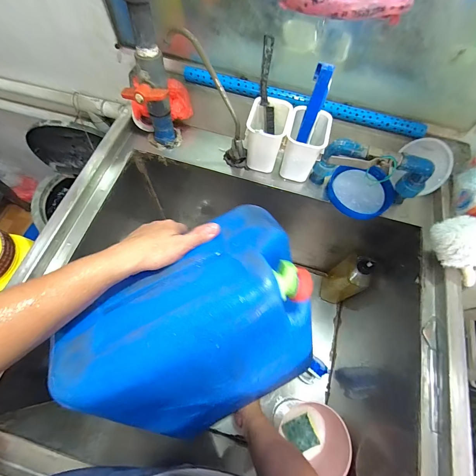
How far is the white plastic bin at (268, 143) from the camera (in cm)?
51.7
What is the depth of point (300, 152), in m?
0.480
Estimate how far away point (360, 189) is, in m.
0.498
